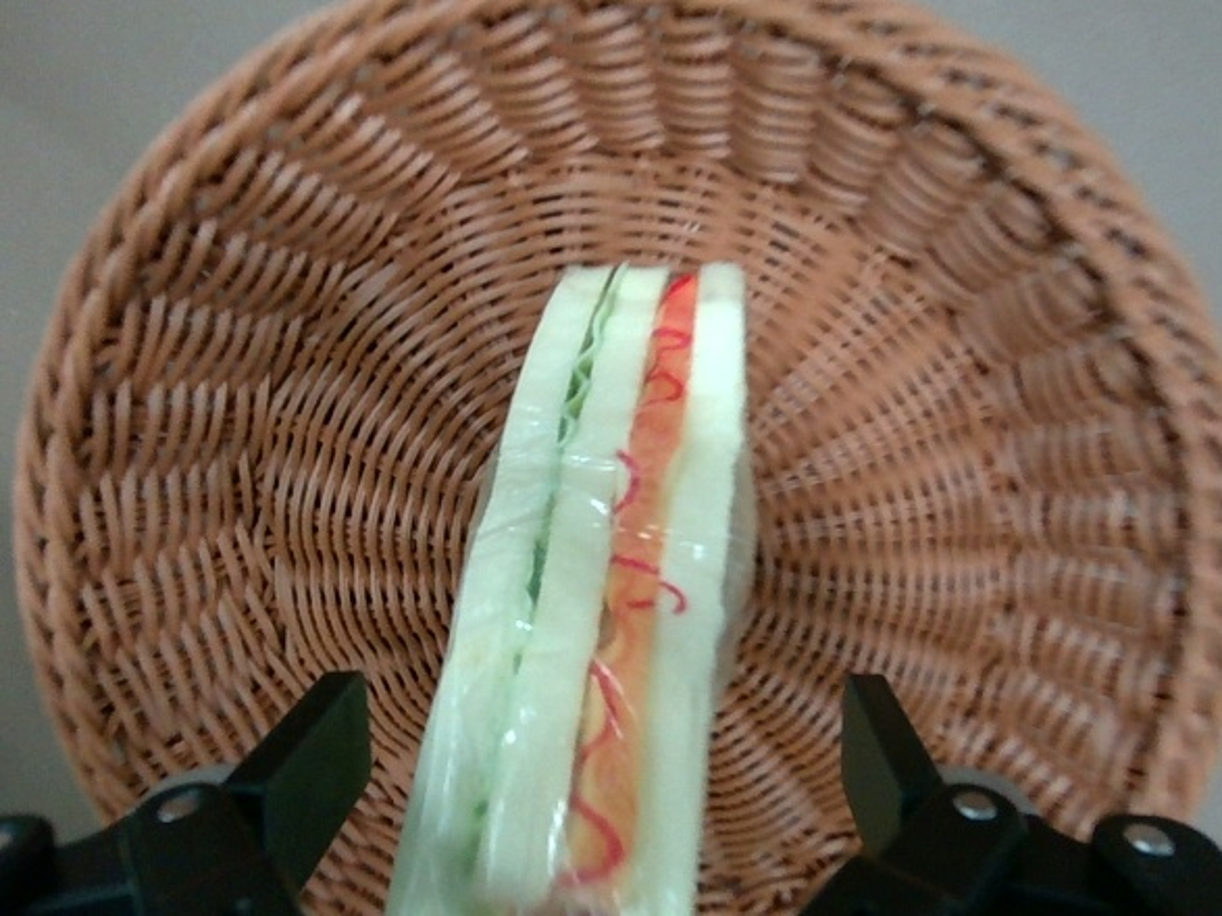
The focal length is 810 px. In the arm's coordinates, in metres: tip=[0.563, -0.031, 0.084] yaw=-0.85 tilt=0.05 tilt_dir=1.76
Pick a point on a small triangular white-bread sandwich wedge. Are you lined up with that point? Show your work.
Small triangular white-bread sandwich wedge: pixel (604, 627)
Spot straight below the gripper: (612, 685)
Offset right in the image ~ 0.001 m
Offset up in the image ~ 0.021 m
Image right, in the arm's axes = (cos(yaw), sin(yaw)) = (cos(-0.85), sin(-0.85)) = (0.660, -0.751)
Image up, in the arm's axes = (-sin(yaw), cos(yaw)) = (0.751, 0.660)
Move = offset right * image right + offset up * image up = 0.001 * (0.660, -0.751) + 0.021 * (0.751, 0.660) = (0.016, 0.013) m
Target = tip + move = (0.563, -0.031) + (0.016, 0.013) = (0.579, -0.018) m
Distance to move = sqrt(0.016**2 + 0.013**2) = 0.021 m
Lined up (within 0.02 m)? 0.021 >= 0.02, so no
